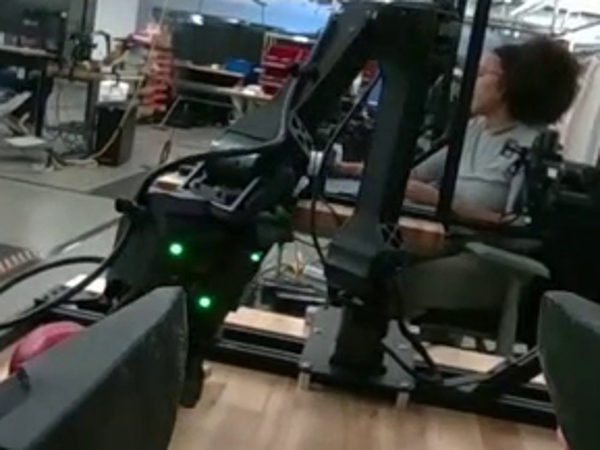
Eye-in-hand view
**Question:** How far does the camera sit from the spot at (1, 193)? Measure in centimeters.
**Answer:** Approximately 447.4 cm.

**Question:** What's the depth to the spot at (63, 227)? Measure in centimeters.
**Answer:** Approximately 397.2 cm.

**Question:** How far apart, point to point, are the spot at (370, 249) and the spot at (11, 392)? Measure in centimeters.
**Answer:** Approximately 54.5 cm.

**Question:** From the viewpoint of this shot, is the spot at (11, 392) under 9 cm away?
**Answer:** Yep.

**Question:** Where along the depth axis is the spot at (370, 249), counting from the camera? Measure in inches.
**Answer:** Approximately 23.9 in.

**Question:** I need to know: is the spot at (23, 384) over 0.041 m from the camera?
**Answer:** Yep.

